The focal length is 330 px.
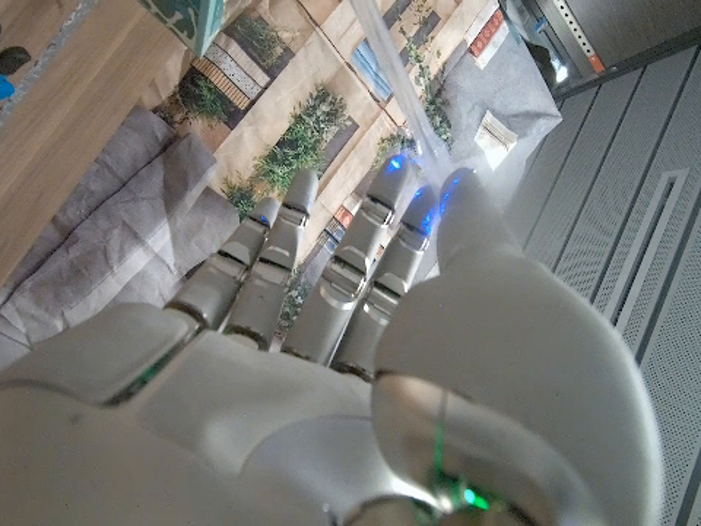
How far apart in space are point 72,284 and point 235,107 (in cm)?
41.7

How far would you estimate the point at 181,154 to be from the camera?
0.588 meters

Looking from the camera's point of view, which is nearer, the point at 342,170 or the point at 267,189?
the point at 267,189

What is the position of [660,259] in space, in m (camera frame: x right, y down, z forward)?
(1.116, -0.009, 1.290)

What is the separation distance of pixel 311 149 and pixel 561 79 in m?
2.123

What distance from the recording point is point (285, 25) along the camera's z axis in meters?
0.665

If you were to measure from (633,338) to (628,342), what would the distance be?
1.9 centimetres

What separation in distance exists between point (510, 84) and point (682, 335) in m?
0.914

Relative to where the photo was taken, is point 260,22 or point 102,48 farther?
point 260,22

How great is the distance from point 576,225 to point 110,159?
1825 millimetres

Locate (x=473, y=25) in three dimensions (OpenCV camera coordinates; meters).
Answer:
(0.312, -0.562, 0.891)

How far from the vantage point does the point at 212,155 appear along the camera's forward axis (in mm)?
602

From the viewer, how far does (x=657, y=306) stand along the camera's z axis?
47.77 inches

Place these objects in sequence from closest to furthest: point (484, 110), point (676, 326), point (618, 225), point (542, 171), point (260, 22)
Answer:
point (260, 22)
point (484, 110)
point (676, 326)
point (618, 225)
point (542, 171)

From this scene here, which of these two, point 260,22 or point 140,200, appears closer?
point 140,200

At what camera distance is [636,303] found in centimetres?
126.7

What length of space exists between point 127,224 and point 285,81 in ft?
1.320

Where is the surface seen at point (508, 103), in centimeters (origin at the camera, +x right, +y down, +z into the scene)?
(43.6, -41.1, 96.9)

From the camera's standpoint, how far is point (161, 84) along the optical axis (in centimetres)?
57.4

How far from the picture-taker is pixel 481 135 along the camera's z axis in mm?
890

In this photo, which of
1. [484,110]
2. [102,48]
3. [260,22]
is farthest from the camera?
[484,110]

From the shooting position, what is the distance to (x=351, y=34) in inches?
28.55

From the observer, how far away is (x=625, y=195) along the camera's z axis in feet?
5.035
